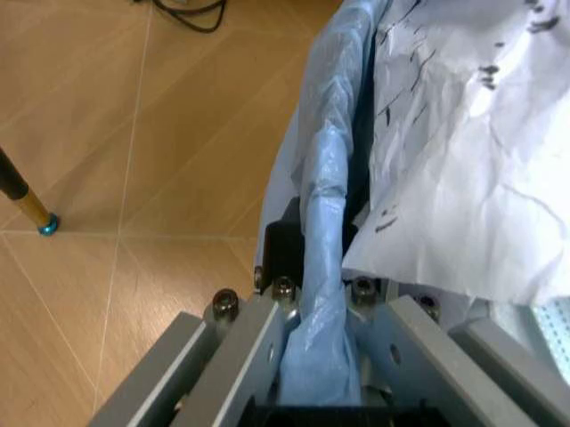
Operator: How far is the surface at 19,123 from where the picture was taken?
Robot: Close to 21.8 in.
Operator: Tell me if the surface at 12,213 is beyond 40 in from the camera. True or false?
Robot: False.
Operator: nearer the camera? the surface at 26,384 or the surface at 89,206
Robot: Pretty sure it's the surface at 26,384.
Operator: Please estimate how far the surface at 89,206 lies from the surface at 176,128.
Robot: Straight line: 7.7 in.
Operator: Tell me how far into the scene the surface at 176,128 sits, measured from the camera.
Robot: About 23.4 in.
